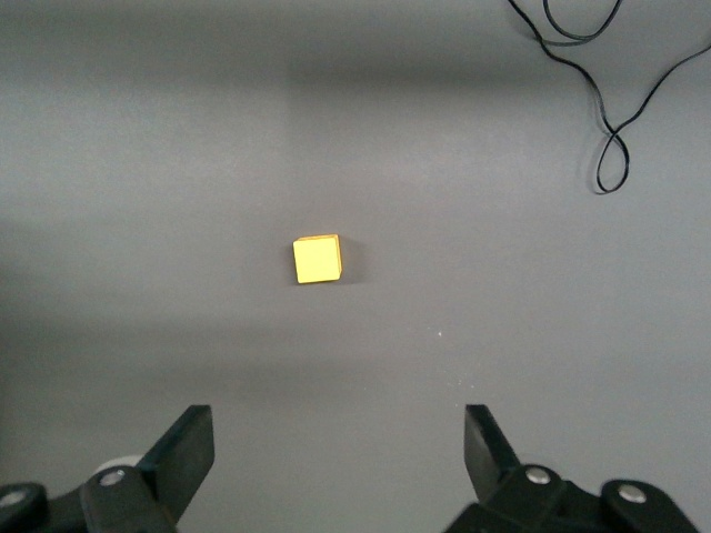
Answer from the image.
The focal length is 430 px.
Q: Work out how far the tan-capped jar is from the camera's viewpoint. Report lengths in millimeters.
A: Not visible.
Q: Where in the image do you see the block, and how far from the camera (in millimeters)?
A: <317, 259>, 505 millimeters
